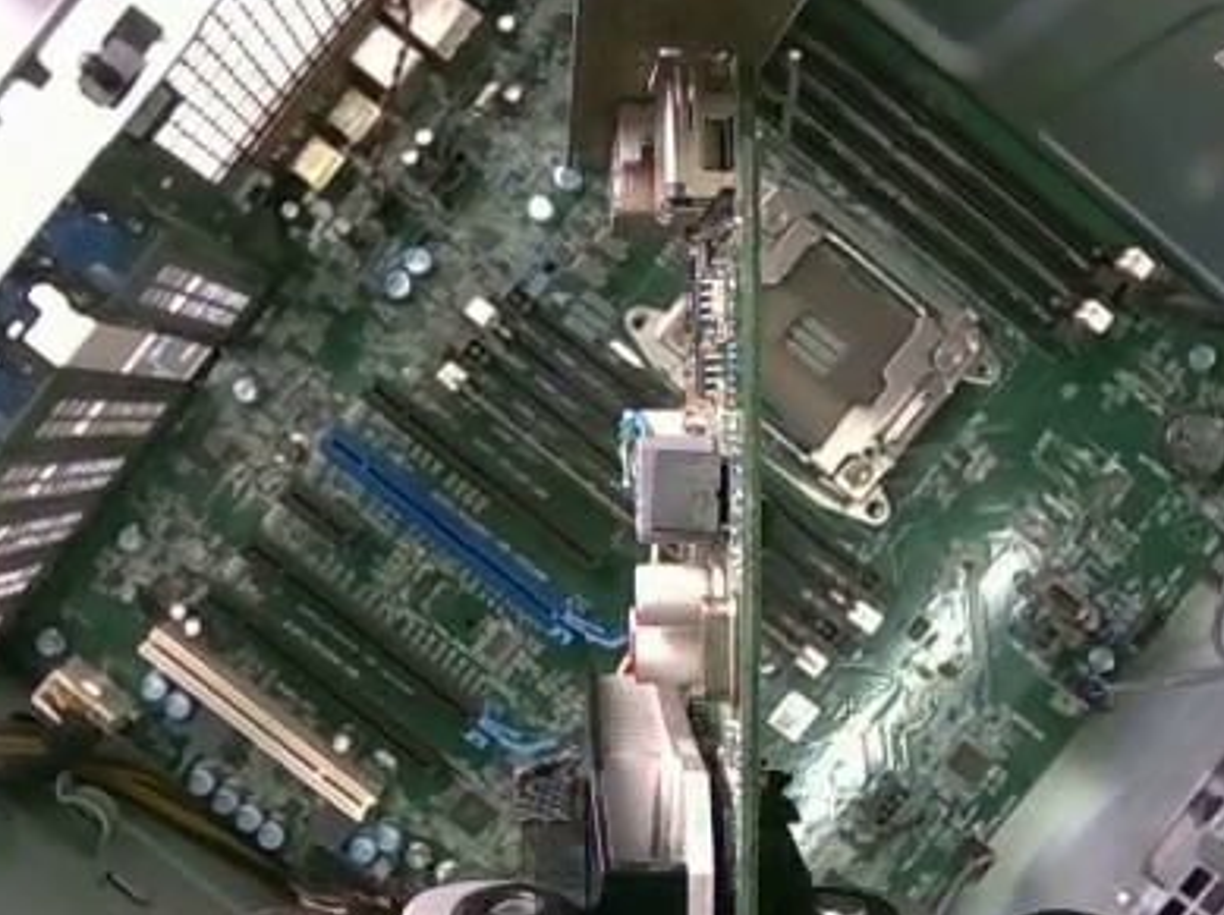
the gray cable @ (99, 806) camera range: 346 mm
